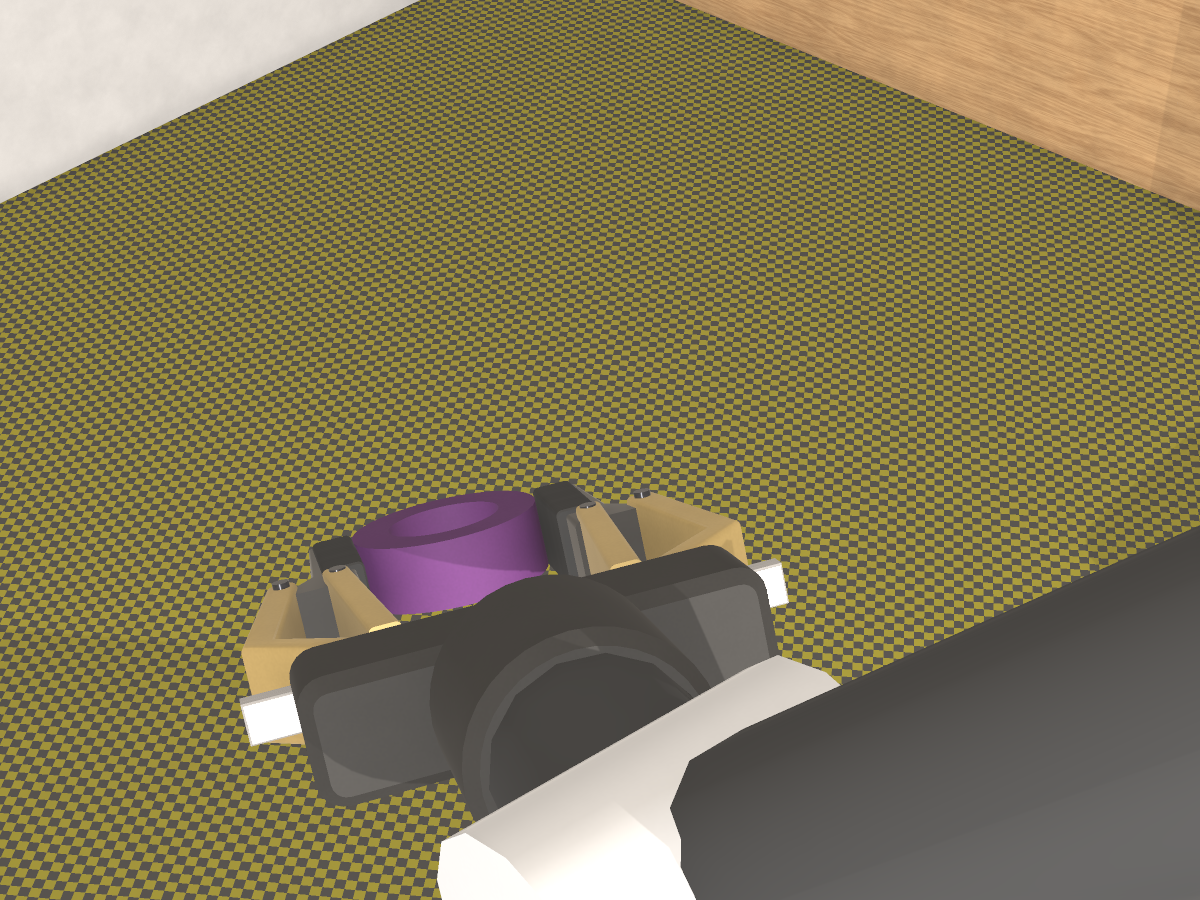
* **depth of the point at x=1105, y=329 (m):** 2.7
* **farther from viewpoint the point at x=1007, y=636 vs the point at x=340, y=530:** point at x=340, y=530
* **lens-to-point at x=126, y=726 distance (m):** 2.2
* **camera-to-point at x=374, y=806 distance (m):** 2.1
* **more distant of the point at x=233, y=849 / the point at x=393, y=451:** point at x=393, y=451
